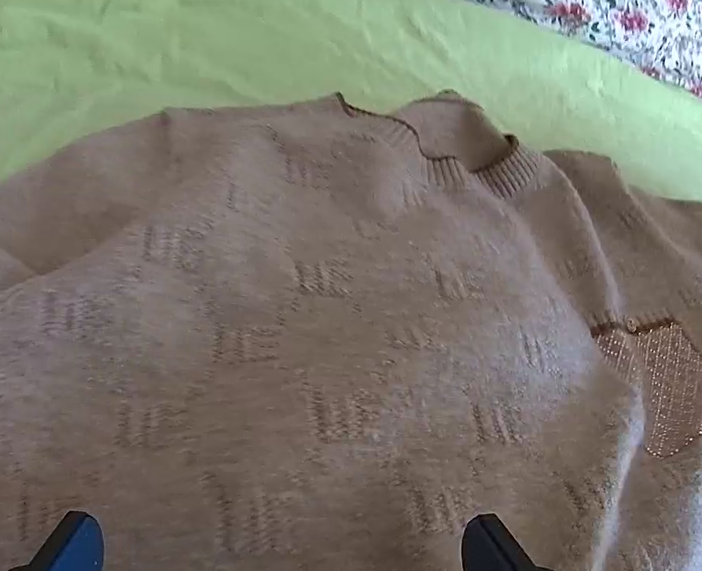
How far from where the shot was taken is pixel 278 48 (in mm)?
371

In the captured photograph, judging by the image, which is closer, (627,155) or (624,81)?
(627,155)

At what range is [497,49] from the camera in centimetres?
43.7

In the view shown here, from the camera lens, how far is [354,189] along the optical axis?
22.3 centimetres

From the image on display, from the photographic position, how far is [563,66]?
459 mm

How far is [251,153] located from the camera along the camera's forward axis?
0.22 metres

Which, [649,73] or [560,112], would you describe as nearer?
[560,112]

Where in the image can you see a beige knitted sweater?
(291, 358)

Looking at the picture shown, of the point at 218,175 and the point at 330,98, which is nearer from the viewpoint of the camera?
the point at 218,175

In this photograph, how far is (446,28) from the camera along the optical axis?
423mm

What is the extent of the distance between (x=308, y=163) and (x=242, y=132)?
0.130ft

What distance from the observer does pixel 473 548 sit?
9.4cm

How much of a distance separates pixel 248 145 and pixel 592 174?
0.24 metres

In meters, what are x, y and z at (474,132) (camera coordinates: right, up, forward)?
(0.083, 0.103, 0.308)

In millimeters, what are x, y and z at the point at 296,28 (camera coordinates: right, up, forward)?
(-39, 227, 385)

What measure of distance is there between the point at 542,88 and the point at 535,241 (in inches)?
11.11

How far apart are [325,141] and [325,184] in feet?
0.13

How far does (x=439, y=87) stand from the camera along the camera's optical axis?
0.39 meters
